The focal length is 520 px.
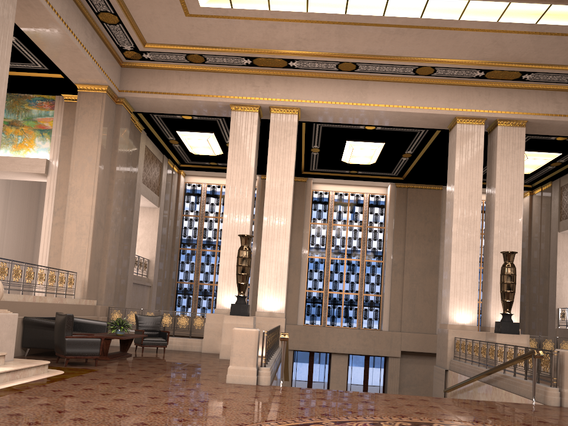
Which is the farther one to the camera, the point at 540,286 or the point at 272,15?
the point at 540,286

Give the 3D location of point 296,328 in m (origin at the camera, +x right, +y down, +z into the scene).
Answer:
(0.48, 4.25, 18.88)

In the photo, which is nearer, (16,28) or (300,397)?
(300,397)

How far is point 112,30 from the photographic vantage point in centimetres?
1246

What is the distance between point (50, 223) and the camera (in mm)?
13418

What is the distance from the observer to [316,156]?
18132 mm

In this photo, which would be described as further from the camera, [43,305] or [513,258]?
[513,258]

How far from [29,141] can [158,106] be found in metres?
3.45

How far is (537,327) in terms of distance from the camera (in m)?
18.3

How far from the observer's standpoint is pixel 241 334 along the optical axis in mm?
7505

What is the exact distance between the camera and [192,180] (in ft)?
69.2

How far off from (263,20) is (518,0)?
5.09 meters

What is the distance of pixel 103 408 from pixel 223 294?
25.8 ft

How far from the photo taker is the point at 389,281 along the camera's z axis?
64.0 feet

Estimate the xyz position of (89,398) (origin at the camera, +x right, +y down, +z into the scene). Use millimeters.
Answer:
(-2117, 2014, 5485)

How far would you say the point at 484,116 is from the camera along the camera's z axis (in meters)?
13.4

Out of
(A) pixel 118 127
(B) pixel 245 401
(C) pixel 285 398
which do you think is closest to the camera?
(B) pixel 245 401

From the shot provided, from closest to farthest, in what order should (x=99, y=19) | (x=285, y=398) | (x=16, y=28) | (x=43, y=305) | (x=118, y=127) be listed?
(x=285, y=398) → (x=43, y=305) → (x=16, y=28) → (x=99, y=19) → (x=118, y=127)

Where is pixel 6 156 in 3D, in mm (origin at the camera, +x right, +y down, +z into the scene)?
(-7114, -1424, 13653)

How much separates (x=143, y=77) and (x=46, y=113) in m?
2.73

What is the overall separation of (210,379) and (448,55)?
9.32 m

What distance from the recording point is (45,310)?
1021cm

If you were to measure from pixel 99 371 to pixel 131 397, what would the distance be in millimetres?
2315
